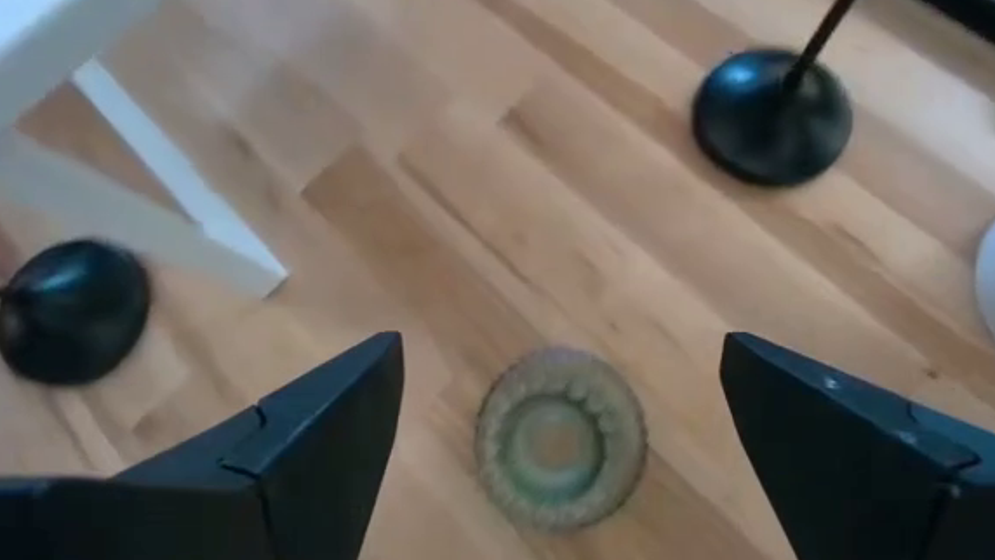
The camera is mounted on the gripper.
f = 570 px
Can you tell me the distance from the gripper's fingers to the black holder seen at (x=75, y=298)? 25.0 cm.
